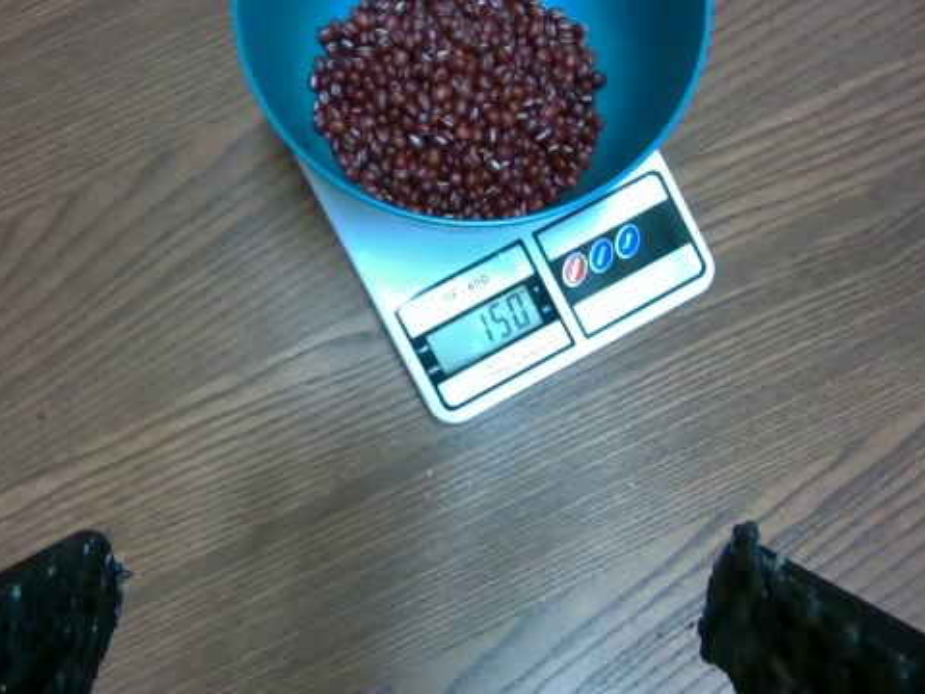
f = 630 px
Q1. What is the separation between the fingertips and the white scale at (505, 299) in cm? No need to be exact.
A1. Roughly 21 cm.

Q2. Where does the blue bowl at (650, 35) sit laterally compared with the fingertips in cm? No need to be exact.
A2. 9 cm to the right.

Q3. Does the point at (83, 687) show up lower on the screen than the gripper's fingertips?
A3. Yes.

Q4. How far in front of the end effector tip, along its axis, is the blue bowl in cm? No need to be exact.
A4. Roughly 21 cm.

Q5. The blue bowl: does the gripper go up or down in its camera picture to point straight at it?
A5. Up.

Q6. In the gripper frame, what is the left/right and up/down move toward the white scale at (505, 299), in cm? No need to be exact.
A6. 4 cm to the right, then 4 cm down.

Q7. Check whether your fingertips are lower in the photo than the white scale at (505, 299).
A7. Yes.

